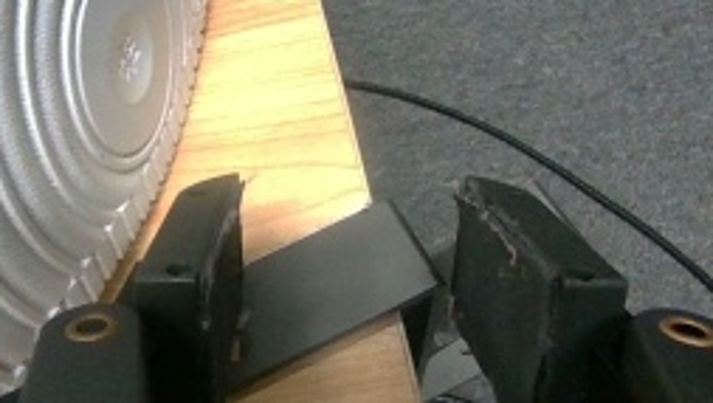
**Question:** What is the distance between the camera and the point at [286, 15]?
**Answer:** 15.6 centimeters

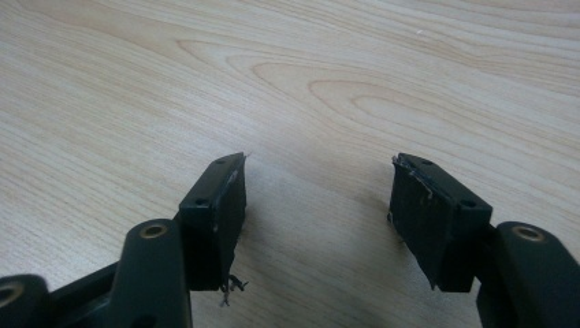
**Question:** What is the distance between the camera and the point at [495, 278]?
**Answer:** 6.3 centimeters

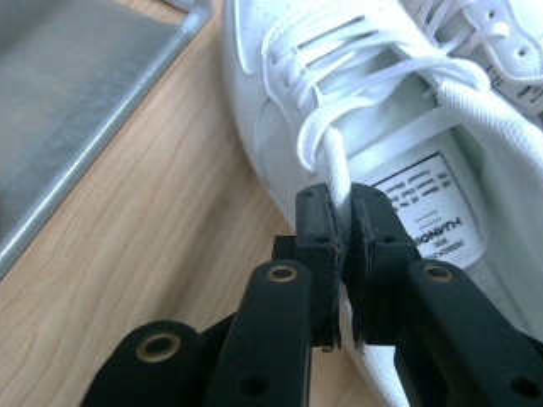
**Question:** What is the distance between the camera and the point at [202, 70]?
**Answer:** 24.6 centimeters

